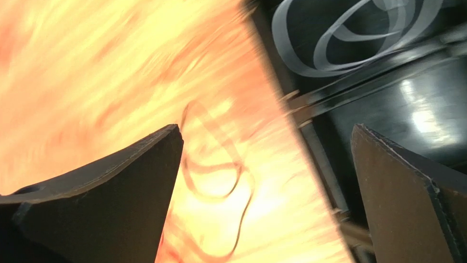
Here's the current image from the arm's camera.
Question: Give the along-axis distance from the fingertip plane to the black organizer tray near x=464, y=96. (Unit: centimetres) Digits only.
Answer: 9.7

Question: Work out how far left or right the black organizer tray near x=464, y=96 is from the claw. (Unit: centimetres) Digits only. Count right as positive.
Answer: 18.3

